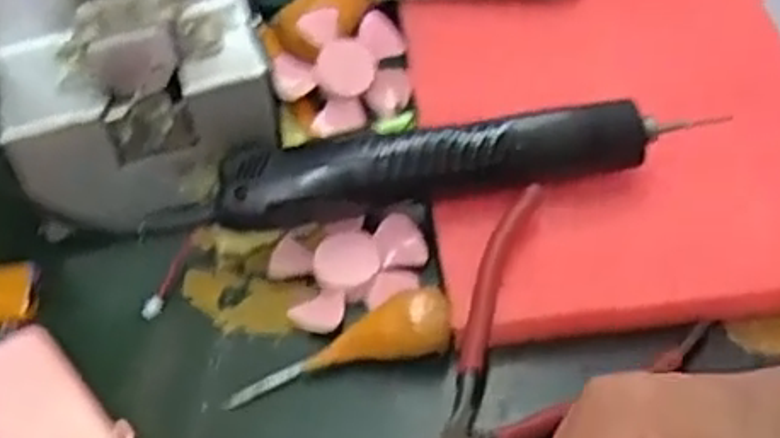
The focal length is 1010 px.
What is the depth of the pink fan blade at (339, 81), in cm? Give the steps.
Opposite edges: (273, 74), (409, 74)
Actual span parallel to the image plane ≈ 7.4 cm
Span in the image = 409 − 273 = 136 px
Distance from the camera = focal length × actual span / span in the image = 1010 × 7.4 / 136 = 55.0 cm
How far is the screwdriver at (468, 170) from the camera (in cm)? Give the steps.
Opposite edges: (215, 196), (728, 118)
Actual span parallel to the image plane ≈ 24.9 cm
Span in the image = √((728 − 215)² + (196 − 118)²) = 519 px
Distance from the camera = focal length × actual span / span in the image = 1010 × 24.9 / 519 = 48.5 cm
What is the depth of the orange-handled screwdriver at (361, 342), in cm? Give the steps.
Opposite edges: (229, 397), (451, 336)
Actual span parallel to the image plane ≈ 10.2 cm
Span in the image = √((451 − 229)² + (397 − 336)²) = 230 px
Distance from the camera = focal length × actual span / span in the image = 1010 × 10.2 / 230 = 44.8 cm
